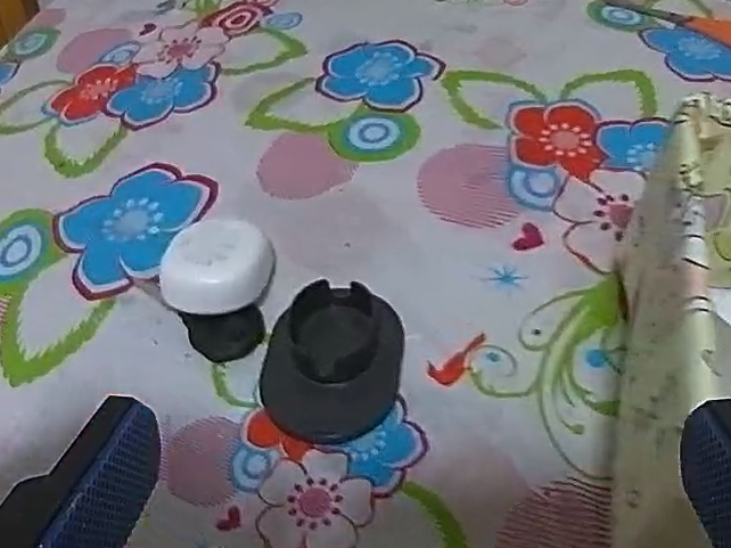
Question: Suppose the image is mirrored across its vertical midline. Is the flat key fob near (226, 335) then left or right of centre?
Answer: right

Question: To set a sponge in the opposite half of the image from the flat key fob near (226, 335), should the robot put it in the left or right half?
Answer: right

